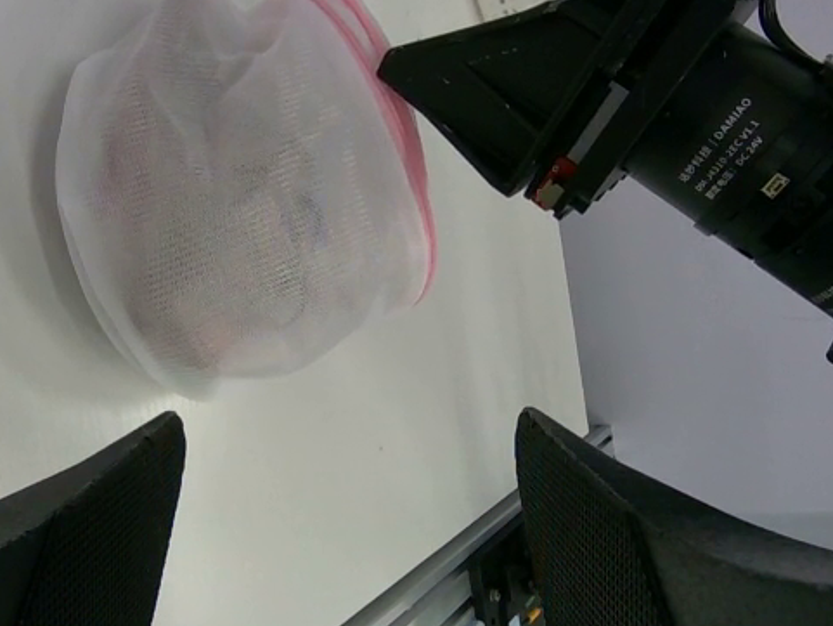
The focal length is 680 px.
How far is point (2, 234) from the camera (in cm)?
27.1
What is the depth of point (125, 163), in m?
0.266
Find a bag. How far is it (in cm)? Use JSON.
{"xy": [245, 203], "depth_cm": 26.2}
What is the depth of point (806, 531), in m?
0.755
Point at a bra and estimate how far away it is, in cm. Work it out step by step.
Pixel: (264, 240)
Opposite edges: (63, 226), (406, 104)
Apparent size = √((406 - 63)² + (226 - 104)²) = 364 px
Real size ≈ 14.8 cm
Distance = focal length · real size / apparent size = 680 · 14.8 / 364 = 27.6 cm
